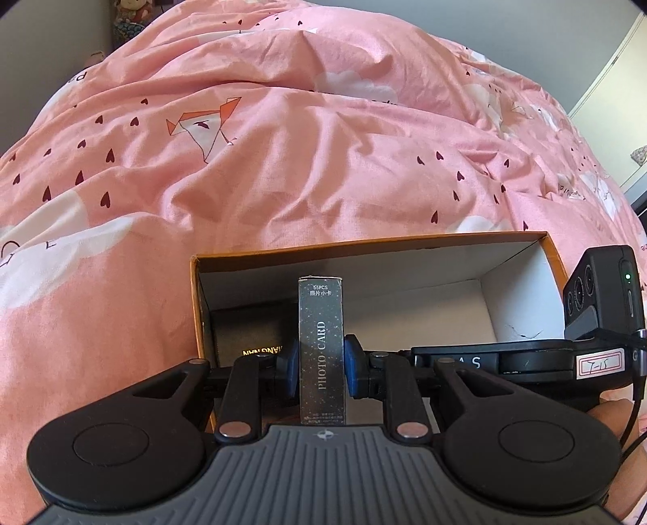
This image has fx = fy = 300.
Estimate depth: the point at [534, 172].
41.9 cm
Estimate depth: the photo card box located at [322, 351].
13.2 cm
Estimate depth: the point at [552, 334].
22.9 cm
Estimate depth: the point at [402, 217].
29.8 cm
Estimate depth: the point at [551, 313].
23.0 cm
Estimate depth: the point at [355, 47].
38.3 cm
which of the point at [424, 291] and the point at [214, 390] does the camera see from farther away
the point at [424, 291]
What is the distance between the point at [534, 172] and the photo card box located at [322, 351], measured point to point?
51.3 cm
